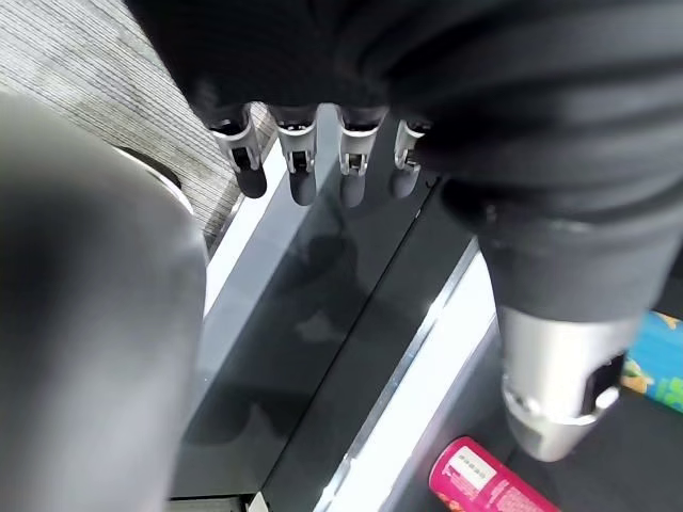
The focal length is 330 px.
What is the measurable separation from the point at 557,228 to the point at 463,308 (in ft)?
0.719

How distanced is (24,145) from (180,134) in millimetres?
475

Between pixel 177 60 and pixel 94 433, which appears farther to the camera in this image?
pixel 94 433

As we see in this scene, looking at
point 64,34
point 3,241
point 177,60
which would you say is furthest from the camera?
point 64,34

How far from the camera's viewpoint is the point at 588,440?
0.370 m

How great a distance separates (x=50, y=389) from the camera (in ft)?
0.319

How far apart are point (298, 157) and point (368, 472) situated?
23.8 centimetres

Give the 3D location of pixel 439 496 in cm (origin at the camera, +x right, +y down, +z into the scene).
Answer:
(8.3, 20.5, 31.0)

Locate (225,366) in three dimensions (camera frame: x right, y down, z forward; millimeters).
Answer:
(-193, 144, 526)

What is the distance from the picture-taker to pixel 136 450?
4.51 inches

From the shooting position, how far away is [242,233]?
47.7 cm

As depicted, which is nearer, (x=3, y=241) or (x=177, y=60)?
(x=177, y=60)

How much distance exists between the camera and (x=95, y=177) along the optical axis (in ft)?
0.417

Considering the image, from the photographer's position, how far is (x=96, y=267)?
0.378ft

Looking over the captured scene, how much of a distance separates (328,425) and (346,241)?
340 mm

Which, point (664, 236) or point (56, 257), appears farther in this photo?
point (56, 257)

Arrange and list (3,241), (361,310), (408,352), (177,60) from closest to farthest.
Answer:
1. (177,60)
2. (3,241)
3. (408,352)
4. (361,310)

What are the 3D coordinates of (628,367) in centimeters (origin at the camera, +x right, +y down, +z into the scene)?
(20.1, 6.7, 24.1)

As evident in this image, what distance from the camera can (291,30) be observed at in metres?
0.059

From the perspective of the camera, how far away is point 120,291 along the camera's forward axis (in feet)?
0.391

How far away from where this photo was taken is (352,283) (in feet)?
2.022

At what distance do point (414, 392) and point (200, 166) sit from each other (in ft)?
1.635

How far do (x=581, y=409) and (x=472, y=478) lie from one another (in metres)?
0.277
